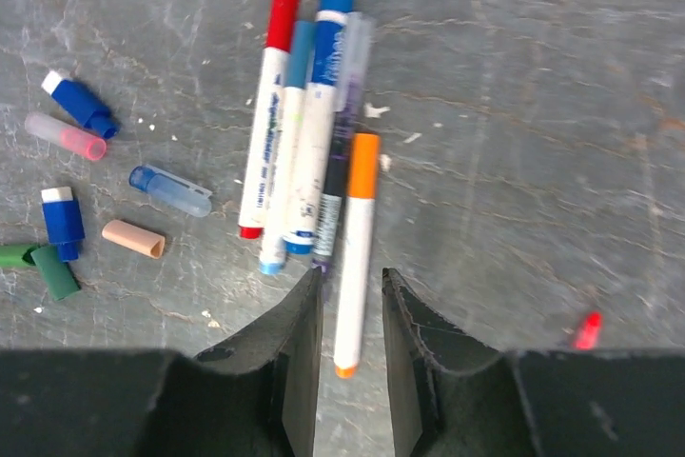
**Question:** Give me the width of the blue cap seen at (80, 103), please.
**Answer:** About 1.5 cm across.

**Question:** Compute the norm of the vector from the blue cap seen at (80, 103) to the blue-capped pen seen at (313, 133).
**Answer:** I'd say 12.4 cm.

**Question:** Length of the straight line joining the orange pen seen at (356, 248) and the peach cap seen at (133, 239)?
**Answer:** The distance is about 11.8 cm.

**Question:** How far away from the viewer does the orange pen seen at (356, 248) sit?
**Answer:** Close to 20.0 cm.

